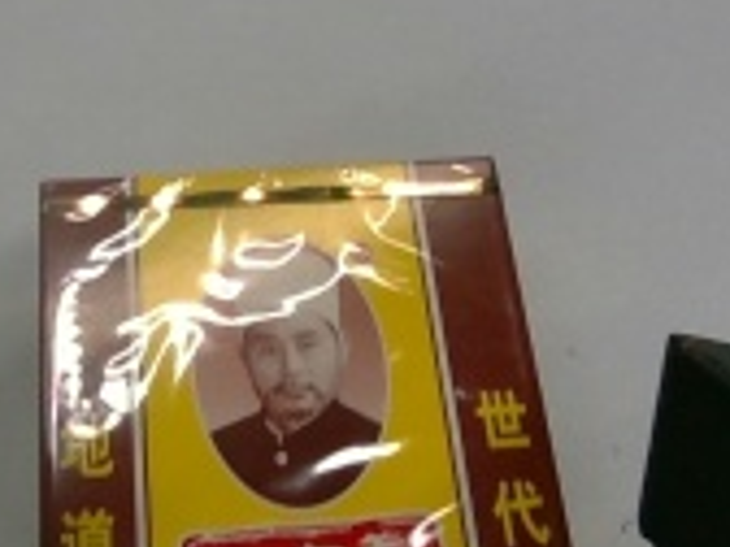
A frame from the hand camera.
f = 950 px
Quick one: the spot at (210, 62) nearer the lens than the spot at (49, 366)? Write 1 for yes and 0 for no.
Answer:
0
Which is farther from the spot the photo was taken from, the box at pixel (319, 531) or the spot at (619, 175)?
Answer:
The spot at (619, 175), it's more distant.
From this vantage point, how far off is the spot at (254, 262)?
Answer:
11.5 cm from the camera.
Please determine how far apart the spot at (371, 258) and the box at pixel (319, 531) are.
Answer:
They're about 3.4 cm apart.
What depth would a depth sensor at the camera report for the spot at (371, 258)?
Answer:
11.8 cm from the camera.
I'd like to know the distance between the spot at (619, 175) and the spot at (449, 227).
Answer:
My estimate is 4.7 cm.
